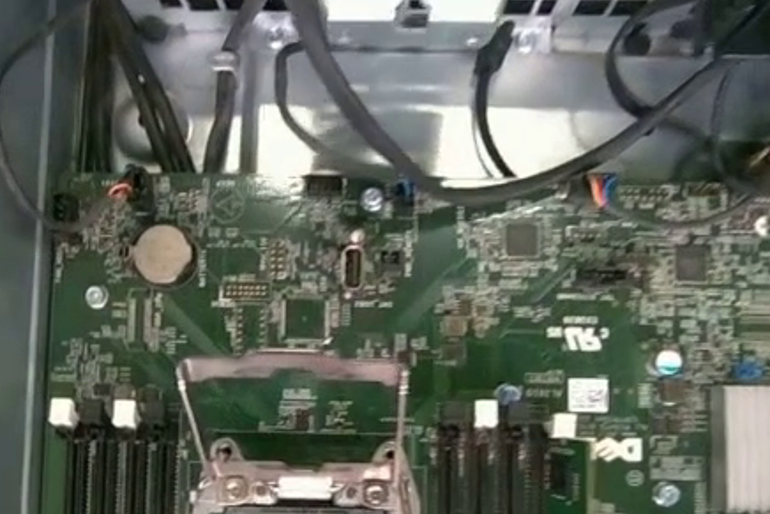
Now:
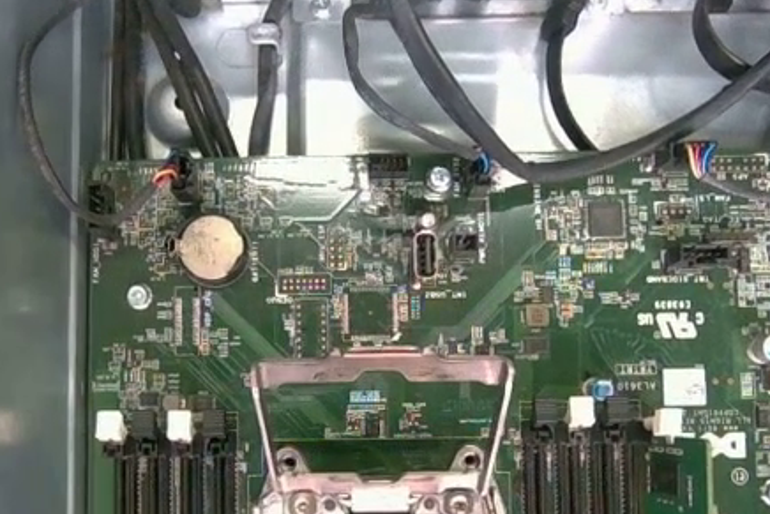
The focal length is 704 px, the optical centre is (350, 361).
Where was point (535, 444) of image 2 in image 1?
[447, 442]
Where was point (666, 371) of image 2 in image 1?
[571, 380]
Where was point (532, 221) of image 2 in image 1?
[454, 240]
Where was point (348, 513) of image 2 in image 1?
[276, 498]
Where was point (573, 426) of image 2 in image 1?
[477, 426]
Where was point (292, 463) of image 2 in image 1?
[228, 452]
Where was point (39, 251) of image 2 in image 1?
[4, 253]
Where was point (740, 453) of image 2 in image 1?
[637, 456]
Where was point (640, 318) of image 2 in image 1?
[549, 331]
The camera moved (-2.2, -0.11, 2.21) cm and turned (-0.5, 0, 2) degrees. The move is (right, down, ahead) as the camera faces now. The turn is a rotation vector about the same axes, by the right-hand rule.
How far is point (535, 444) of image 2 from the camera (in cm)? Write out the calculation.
In image 1: (447, 442)
Lens distortion: small
With the camera's turn undone = (447, 442) rotated by (0.5, 0, -2) degrees = (450, 432)
Shift in x = 450 - 535 = -85 px
Pixels from centre = 450 - 350 = 100 px
Depth = (focal length × move right - pixels from centre × move ahead) / shift = (704 × (-2.2) - 100 × 2.21) / (-85) = (-1548.8 - 221) / (-85) = -1769.8 / (-85) = 20.8 cm
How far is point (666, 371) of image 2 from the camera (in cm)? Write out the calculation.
In image 1: (571, 380)
Lens distortion: small
With the camera's turn undone = (571, 380) rotated by (0.5, 0, -2) degrees = (571, 366)
Shift in x = 571 - 666 = -95 px
Pixels from centre = 571 - 350 = 221 px
Depth = (focal length × move right - pixels from centre × move ahead) / shift = (704 × (-2.2) - 221 × 2.21) / (-95) = (-1548.8 - 488.41) / (-95) = -2037.21 / (-95) = 21.4 cm
